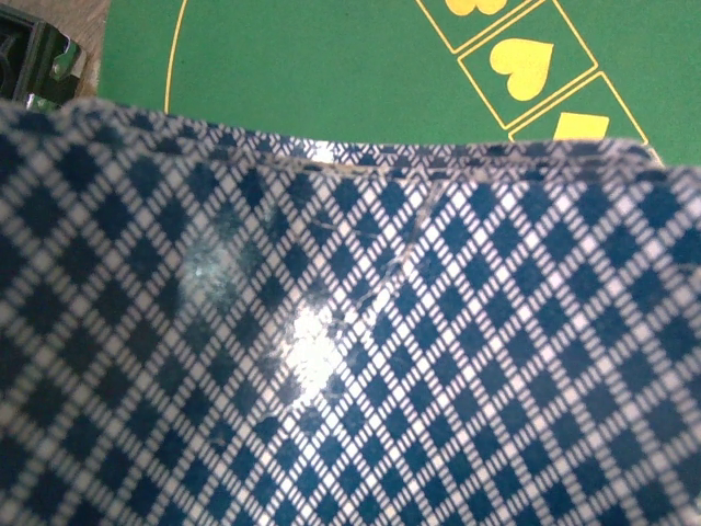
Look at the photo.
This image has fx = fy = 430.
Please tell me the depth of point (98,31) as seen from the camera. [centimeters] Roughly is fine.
22 cm.
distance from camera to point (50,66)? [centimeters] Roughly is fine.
20 cm.
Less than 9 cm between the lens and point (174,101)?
No.
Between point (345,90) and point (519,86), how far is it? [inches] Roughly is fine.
3 in.
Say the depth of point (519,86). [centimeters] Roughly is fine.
21 cm.
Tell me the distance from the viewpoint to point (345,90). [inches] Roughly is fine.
8 in.
